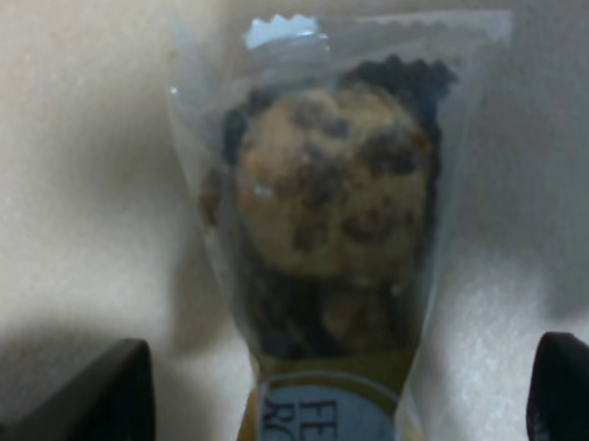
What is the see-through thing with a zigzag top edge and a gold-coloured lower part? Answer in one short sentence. It is a clear plastic packet of what look like cookies.
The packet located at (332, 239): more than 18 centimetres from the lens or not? No.
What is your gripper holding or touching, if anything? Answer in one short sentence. It doesn't appear to be holding anything, as its dark fingers are spread apart.
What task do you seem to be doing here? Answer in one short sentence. I seem to be lining up to pick up a packet of snacks.
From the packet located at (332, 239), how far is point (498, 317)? 5.4 centimetres.
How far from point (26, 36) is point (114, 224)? 3.3 centimetres.
